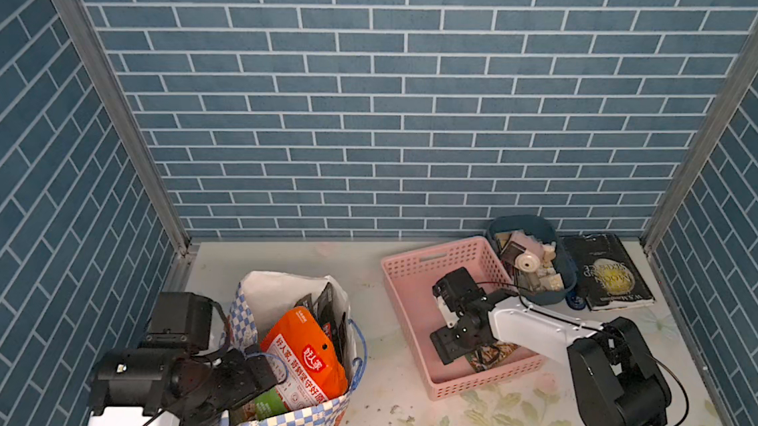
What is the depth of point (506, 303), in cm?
74.7
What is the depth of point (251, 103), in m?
0.993
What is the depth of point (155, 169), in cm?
109.9
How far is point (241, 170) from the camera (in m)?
1.119
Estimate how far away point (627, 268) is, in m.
1.168
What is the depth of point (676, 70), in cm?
94.6
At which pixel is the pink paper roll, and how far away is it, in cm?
(528, 263), 110.6 cm
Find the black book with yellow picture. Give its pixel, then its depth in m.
(605, 277), 1.145 m
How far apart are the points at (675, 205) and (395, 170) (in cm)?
66.8
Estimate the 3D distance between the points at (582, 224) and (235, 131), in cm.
85.1
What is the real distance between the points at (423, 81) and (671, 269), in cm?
75.2
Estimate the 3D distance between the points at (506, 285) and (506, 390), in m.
0.227
